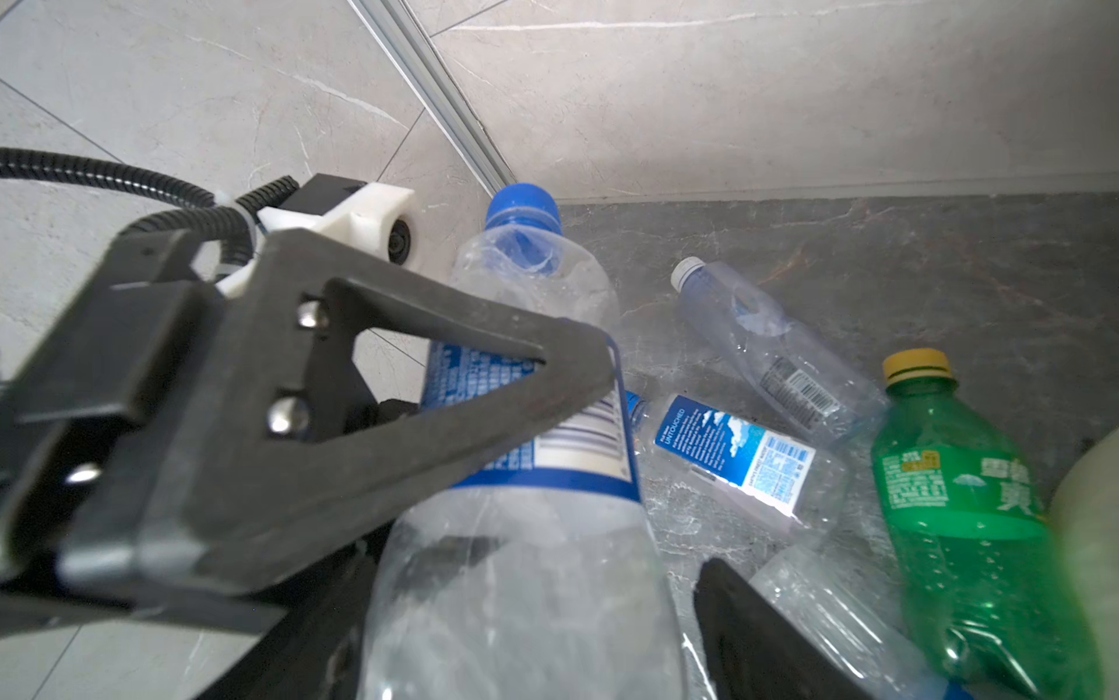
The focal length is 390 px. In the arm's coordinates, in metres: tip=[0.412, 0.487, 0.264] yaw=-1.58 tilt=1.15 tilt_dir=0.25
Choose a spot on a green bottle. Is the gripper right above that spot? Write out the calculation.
Green bottle: at (992, 611)
Where the gripper would land: (706, 619)
Gap right in the image ≈ 0.132 m
Gap up in the image ≈ -0.002 m
Image right, in the arm's axes = (cos(yaw), sin(yaw)) = (cos(-1.58), sin(-1.58)) = (-0.009, -1.000)
Image up, in the arm's axes = (-sin(yaw), cos(yaw)) = (1.000, -0.009)
Move = gap right × image right + gap up × image up = 0.132 × (-0.009, -1.000) + (-0.002) × (1.000, -0.009) = (-0.003, -0.132) m
Goal = tip + move = (0.412, 0.487) + (-0.003, -0.132) = (0.409, 0.355) m
Length of the move = √((-0.003)² + (-0.132)²) = 0.132 m
Lined up (within 0.02 m)? 0.132 ≥ 0.02, so no
